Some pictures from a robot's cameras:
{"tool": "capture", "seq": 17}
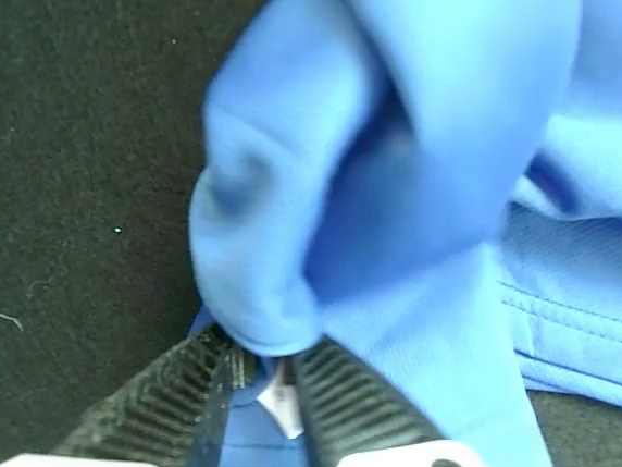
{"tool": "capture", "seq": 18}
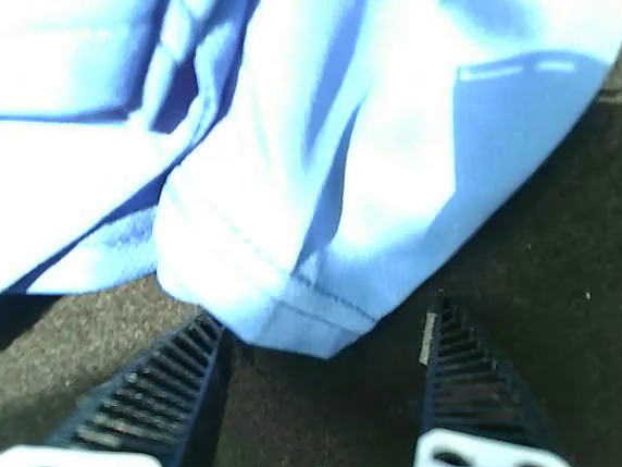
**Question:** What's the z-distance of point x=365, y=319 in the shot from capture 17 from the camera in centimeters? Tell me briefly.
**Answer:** Estimated at 12.4cm.

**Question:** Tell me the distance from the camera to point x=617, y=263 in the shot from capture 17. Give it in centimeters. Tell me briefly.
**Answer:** 12.3cm.

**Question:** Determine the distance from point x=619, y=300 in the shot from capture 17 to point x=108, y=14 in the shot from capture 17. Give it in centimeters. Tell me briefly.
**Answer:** Somewhere around 15.1cm.

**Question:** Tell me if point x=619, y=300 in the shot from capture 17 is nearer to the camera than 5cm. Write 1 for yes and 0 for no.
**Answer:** 0

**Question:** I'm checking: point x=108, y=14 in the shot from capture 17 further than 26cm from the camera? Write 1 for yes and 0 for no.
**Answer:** 0

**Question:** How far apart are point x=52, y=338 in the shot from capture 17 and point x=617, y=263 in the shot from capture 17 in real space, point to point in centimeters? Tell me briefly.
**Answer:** Close to 15.1cm.

